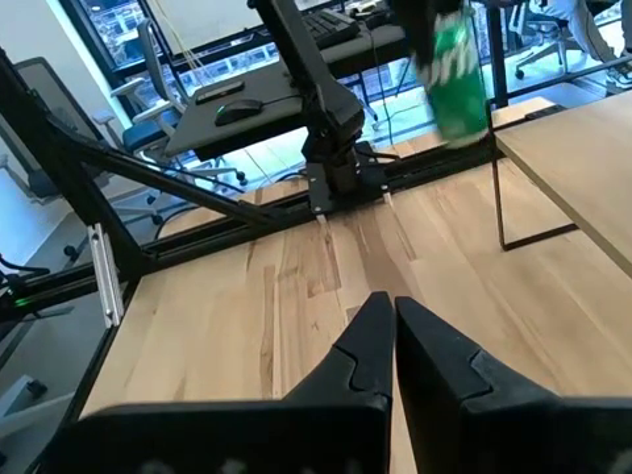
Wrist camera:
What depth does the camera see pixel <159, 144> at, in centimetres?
280.3
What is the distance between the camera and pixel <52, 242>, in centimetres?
323.6
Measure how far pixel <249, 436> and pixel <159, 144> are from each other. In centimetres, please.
299.4
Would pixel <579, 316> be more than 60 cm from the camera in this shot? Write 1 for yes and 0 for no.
0
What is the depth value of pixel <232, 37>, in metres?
2.970
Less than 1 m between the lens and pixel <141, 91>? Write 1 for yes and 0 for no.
0
